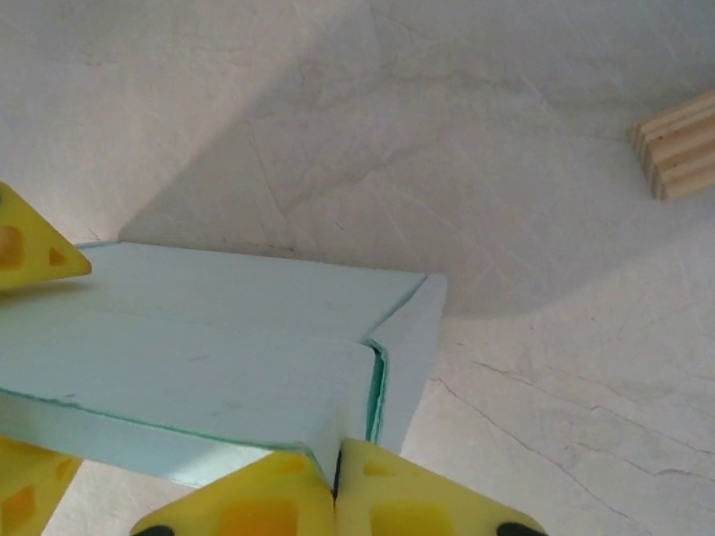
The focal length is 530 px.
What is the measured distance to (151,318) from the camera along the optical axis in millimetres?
141

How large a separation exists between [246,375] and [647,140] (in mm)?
158

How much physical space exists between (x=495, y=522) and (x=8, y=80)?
28.3 cm

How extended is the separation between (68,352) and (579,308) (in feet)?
0.585

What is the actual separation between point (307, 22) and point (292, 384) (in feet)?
0.536

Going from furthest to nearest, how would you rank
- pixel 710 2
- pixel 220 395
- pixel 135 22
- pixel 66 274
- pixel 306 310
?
pixel 135 22
pixel 710 2
pixel 306 310
pixel 66 274
pixel 220 395

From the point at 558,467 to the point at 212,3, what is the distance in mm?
241

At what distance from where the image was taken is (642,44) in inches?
7.68

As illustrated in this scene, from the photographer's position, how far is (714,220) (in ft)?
0.647

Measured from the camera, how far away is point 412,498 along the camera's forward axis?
0.233 ft

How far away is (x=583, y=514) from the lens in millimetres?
217

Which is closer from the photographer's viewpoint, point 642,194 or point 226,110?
point 642,194

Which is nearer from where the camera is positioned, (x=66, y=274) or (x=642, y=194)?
(x=66, y=274)

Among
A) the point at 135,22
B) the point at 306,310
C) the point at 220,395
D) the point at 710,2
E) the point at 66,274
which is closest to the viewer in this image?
the point at 220,395

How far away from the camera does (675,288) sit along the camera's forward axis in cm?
20.2

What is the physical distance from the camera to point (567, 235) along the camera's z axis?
8.12 inches

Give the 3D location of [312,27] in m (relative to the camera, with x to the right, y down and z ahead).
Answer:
(-0.018, -0.099, 0.214)

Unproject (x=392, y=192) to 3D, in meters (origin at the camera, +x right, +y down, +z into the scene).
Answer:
(0.014, -0.031, 0.216)

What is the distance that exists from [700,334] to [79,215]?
0.269 metres

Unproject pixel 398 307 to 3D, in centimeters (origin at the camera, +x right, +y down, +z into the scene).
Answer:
(1.3, 1.3, 17.7)

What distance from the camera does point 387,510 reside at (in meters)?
0.071

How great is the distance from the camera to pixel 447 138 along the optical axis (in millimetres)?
210

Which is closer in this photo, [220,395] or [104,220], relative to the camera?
[220,395]
